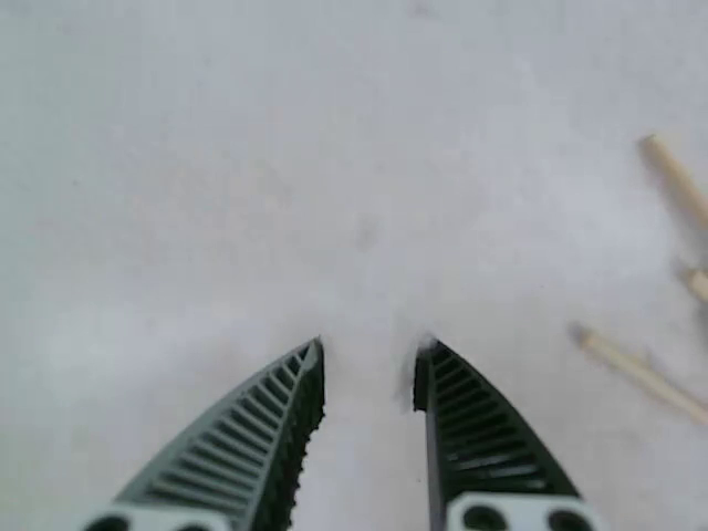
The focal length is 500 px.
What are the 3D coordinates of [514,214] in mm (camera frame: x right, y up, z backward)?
(49, 16, -151)

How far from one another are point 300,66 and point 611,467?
0.515ft

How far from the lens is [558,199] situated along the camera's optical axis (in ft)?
0.496

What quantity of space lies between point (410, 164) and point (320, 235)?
0.112ft

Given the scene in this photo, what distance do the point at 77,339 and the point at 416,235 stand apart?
107mm

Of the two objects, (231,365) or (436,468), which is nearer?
(436,468)

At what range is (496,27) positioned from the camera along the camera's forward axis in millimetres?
144

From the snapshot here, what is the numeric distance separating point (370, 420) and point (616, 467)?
81mm

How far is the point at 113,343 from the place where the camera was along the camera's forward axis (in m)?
0.152

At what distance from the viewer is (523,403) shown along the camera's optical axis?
15.8 centimetres

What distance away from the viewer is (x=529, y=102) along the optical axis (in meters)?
0.147

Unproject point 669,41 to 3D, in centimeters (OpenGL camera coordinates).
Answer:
(9.2, 6.6, -14.6)

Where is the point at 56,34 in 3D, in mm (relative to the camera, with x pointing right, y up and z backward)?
(-84, 65, -141)

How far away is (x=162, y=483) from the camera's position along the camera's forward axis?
0.274 ft

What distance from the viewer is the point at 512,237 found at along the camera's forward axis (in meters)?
0.152

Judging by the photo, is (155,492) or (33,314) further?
(33,314)

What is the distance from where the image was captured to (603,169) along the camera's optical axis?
0.488 feet

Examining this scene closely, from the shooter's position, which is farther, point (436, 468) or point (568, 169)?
point (568, 169)

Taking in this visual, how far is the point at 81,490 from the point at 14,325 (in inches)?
2.18

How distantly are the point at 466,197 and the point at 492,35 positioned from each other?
4.6 cm

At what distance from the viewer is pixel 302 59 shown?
0.143m
